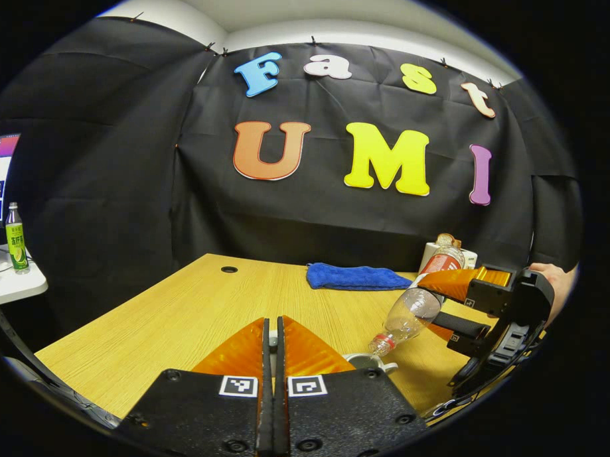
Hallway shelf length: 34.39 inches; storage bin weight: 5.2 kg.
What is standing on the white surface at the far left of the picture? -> It is a green bottle.
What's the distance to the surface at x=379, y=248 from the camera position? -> The surface at x=379, y=248 sits about 761 mm away.
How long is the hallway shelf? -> The hallway shelf is 34.39 inches long.
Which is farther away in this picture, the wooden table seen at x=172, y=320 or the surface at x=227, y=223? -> The surface at x=227, y=223 is the more distant one.
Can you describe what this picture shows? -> A fisheye view shows a gripper in front of a wooden table, where a second gripper holds a clear plastic bottle near a blue cloth, with colorful letters spelling "Fast UMI" on a black curtain behind.
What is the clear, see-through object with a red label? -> It is a plastic bottle.
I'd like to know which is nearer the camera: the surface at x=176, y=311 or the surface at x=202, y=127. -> The closer one is the surface at x=176, y=311.
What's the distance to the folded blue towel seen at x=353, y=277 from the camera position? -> The camera is 621 mm from the folded blue towel seen at x=353, y=277.
